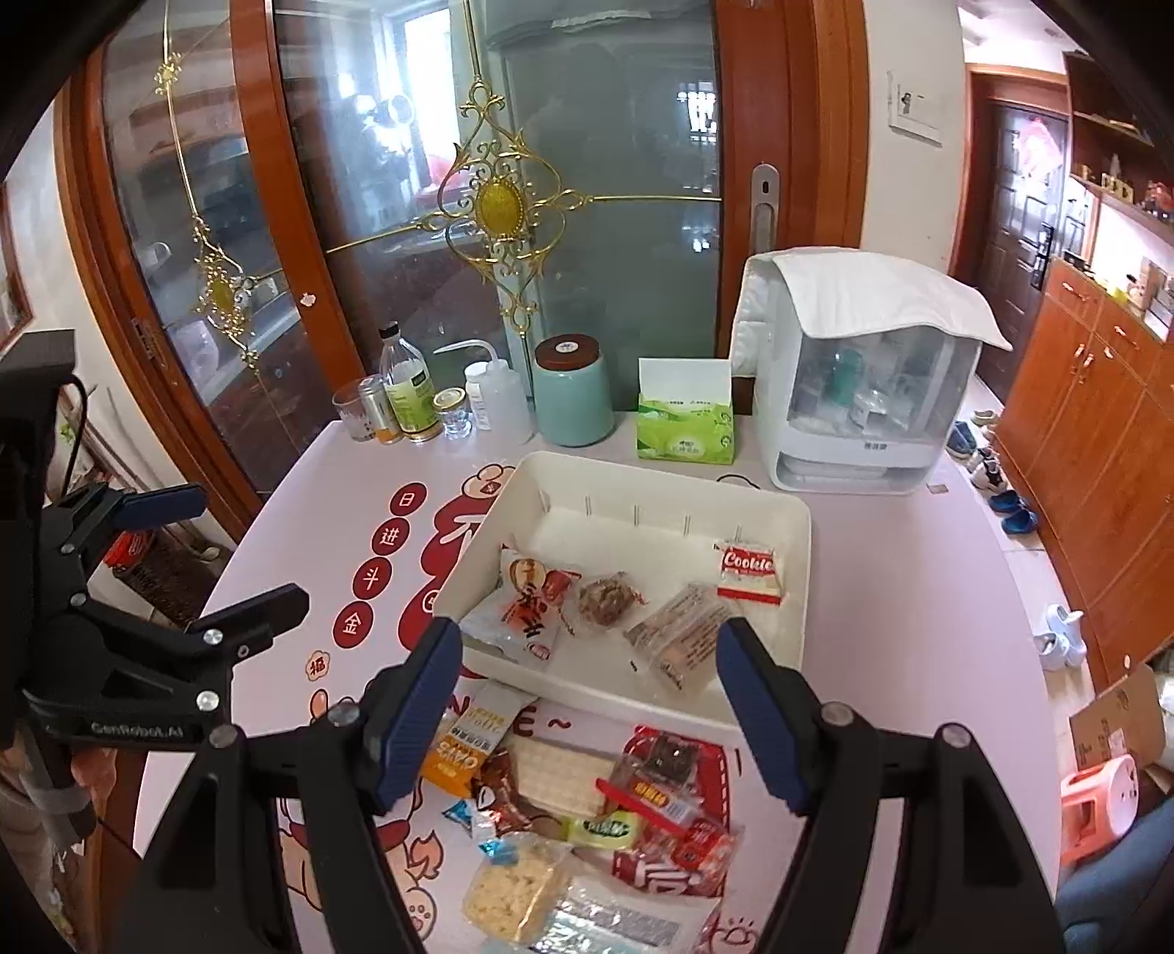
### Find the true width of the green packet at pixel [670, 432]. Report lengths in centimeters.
The green packet at pixel [670, 432]: about 7.4 cm.

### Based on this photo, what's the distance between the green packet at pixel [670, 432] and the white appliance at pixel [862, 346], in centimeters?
My estimate is 25.7 cm.

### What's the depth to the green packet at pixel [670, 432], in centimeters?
The depth is 54.7 cm.

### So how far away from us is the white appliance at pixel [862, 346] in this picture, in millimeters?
It's roughly 380 mm from the lens.

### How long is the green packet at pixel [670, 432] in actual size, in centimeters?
Somewhere around 12.3 cm.

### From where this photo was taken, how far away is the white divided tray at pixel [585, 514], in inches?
It's 20.8 in away.

